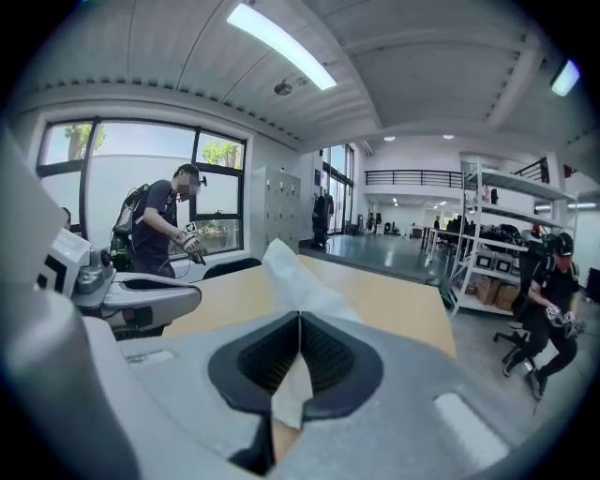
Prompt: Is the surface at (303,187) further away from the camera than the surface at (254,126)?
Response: yes

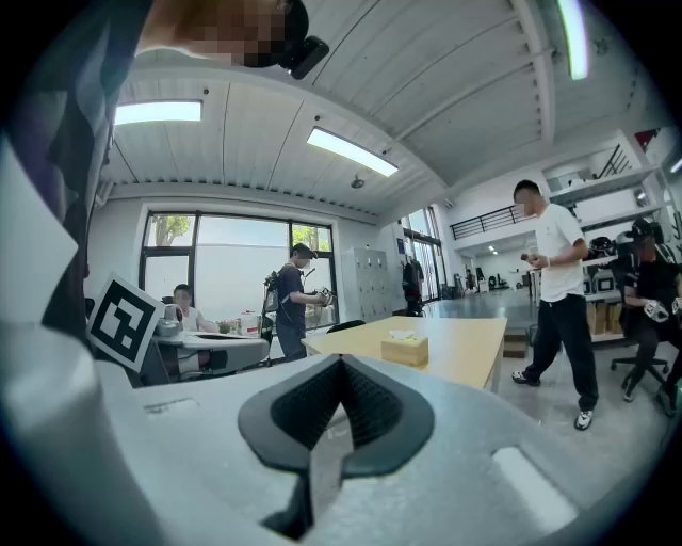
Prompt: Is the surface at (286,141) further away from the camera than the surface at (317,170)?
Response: no

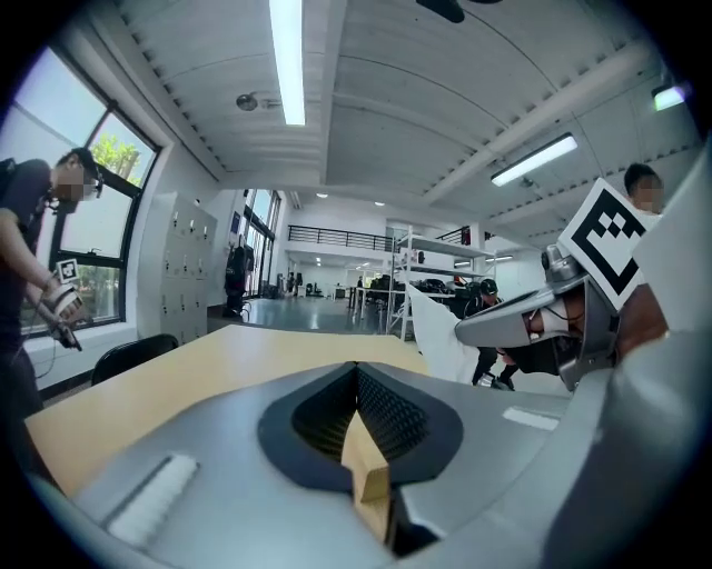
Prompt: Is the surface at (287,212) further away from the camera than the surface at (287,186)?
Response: yes

